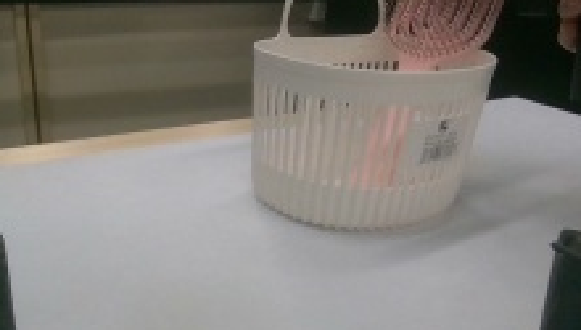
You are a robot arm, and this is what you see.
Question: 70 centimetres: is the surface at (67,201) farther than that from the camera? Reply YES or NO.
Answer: NO

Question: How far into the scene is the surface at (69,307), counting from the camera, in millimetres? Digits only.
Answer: 257

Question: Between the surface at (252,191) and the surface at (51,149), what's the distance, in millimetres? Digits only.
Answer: 222

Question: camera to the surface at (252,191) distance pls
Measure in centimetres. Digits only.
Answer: 39.8

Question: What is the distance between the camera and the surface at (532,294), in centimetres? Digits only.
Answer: 31.3

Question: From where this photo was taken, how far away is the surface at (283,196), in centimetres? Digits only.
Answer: 36.3

